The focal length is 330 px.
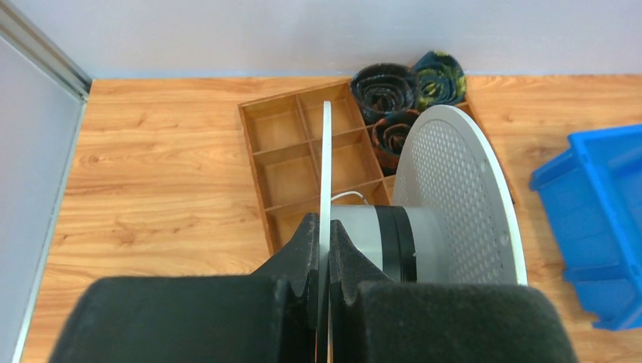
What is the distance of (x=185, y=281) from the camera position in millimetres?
34

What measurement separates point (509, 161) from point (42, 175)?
0.728 m

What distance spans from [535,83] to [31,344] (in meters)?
0.859

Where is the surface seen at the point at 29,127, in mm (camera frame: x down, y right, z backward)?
(-85, -440, -478)

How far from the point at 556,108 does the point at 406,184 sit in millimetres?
504

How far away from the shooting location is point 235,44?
503mm

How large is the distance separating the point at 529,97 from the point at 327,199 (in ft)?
1.930

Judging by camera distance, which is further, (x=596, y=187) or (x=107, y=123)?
(x=107, y=123)

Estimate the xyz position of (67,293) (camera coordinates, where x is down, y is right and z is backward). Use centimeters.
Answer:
(14.8, -35.6, -44.1)

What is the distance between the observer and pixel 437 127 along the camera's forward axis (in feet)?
0.564

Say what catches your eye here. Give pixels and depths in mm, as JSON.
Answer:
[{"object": "perforated flange", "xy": [454, 189], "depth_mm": 150}, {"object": "grey hub", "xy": [378, 234], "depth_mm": 165}, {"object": "wooden compartment tray", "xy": [280, 151], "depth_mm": 476}]

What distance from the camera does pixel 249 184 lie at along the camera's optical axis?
1.636ft

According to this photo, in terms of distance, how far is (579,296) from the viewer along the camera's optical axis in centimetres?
44.4

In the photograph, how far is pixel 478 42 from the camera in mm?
507

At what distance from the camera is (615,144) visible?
43.9 cm

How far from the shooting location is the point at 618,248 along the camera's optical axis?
0.366 metres

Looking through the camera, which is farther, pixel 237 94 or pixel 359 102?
pixel 237 94

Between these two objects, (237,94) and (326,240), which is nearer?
(326,240)
